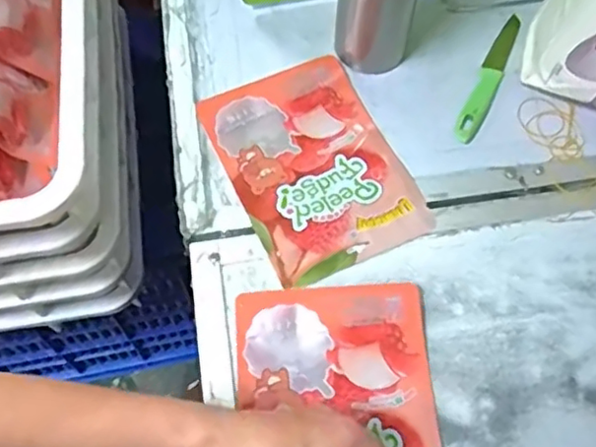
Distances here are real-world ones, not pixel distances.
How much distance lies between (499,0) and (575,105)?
16.0 centimetres

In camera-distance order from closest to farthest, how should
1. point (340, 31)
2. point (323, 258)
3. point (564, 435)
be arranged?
point (564, 435) < point (323, 258) < point (340, 31)

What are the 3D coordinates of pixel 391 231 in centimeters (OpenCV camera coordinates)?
(8.6, 0.8, 58.4)

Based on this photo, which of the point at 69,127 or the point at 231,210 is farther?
the point at 231,210

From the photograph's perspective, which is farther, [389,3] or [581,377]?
[389,3]

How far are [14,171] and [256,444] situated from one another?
33.4cm

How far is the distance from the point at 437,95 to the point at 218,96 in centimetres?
22.6

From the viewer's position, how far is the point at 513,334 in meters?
0.540

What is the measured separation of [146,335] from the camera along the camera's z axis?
1052 mm

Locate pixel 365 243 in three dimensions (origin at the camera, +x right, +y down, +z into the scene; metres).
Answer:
(0.062, 0.018, 0.580)

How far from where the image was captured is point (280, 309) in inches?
21.23

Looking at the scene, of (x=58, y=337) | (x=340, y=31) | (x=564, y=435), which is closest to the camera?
(x=564, y=435)

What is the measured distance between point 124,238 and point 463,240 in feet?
1.140

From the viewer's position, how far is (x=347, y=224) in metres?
0.586

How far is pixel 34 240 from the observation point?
0.569m

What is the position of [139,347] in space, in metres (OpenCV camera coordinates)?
(-0.269, 0.210, 1.081)

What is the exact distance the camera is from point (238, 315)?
543mm

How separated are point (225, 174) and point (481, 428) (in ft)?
1.050

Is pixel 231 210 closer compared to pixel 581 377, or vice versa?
pixel 581 377

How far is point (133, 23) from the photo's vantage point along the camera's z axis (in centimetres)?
106.3

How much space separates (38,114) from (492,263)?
433mm

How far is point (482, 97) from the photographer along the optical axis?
64.9 cm

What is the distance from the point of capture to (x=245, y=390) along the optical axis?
0.518 metres
